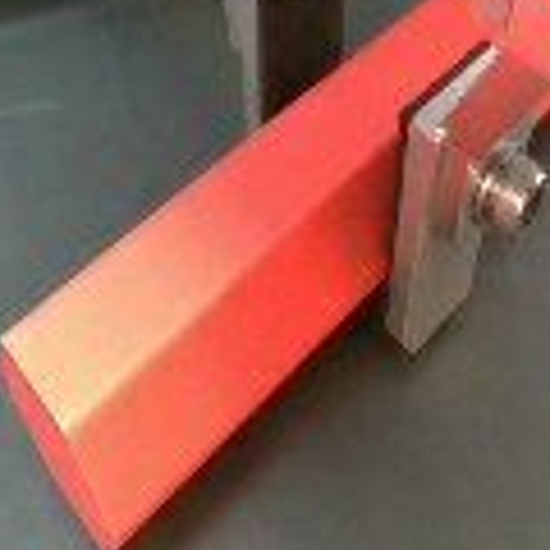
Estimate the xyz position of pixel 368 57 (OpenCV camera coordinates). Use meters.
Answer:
(0.019, -0.032, 0.146)

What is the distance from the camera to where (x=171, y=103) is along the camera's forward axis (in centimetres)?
18.1

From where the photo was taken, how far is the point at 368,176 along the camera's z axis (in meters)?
0.130

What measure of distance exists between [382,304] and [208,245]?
4.5cm

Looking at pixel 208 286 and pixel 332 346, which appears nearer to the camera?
pixel 208 286

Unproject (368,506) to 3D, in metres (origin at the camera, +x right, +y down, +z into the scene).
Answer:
(0.017, 0.031, 0.126)

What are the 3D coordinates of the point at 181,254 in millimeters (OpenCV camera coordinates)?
(-15, -2, 118)

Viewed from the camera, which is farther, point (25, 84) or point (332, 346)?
point (25, 84)

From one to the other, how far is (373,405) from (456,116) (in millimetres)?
43

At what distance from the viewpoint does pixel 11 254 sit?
155 millimetres

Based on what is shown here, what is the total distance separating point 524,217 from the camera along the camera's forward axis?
122 mm

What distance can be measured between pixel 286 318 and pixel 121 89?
0.080m

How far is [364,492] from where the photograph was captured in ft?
0.417

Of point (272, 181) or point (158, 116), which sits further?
point (158, 116)

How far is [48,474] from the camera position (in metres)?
0.129

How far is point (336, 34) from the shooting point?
0.157 m

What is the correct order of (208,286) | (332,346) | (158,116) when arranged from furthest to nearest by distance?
(158,116), (332,346), (208,286)

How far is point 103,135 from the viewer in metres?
0.175

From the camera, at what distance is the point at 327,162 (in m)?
0.129

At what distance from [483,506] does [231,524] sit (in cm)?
4.5

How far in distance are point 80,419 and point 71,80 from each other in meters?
0.099

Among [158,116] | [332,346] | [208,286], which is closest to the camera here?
[208,286]

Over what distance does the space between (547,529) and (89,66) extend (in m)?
0.136
